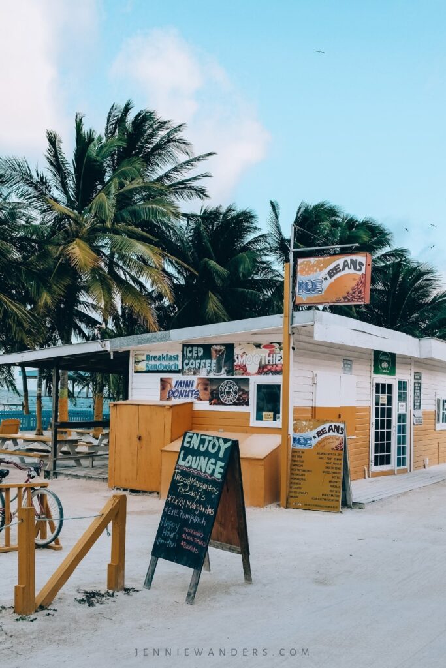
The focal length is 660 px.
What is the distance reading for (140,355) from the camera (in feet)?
42.6

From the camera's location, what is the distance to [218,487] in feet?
19.7

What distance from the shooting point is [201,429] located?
1206cm

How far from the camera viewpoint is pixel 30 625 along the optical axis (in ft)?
16.1

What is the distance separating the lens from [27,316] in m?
18.8

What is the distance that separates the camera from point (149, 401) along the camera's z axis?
11977 mm

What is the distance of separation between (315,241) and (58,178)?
12.3 metres

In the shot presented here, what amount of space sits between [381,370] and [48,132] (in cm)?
1456

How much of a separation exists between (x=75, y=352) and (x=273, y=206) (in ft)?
61.1

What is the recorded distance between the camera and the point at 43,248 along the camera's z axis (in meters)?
21.7

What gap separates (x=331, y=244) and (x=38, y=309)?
15457mm

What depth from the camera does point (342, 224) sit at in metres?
34.1

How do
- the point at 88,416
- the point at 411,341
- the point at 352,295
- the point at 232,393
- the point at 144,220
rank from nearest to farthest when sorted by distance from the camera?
the point at 352,295 → the point at 232,393 → the point at 411,341 → the point at 144,220 → the point at 88,416

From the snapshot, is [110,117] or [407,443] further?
[110,117]

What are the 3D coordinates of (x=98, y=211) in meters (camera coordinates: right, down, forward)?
(-3.86, -3.81, 20.58)

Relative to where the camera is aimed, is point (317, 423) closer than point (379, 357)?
Yes

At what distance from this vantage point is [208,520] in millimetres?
5910

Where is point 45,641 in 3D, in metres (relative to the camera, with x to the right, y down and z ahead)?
(-1.24, 2.15, 4.63)

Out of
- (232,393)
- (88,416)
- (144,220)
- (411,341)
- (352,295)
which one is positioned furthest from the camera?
(88,416)

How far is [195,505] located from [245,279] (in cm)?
2173

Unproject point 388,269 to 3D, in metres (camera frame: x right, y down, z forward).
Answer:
(7.94, -3.09, 31.81)

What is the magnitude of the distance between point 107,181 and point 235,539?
1803 centimetres

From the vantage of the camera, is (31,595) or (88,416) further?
(88,416)
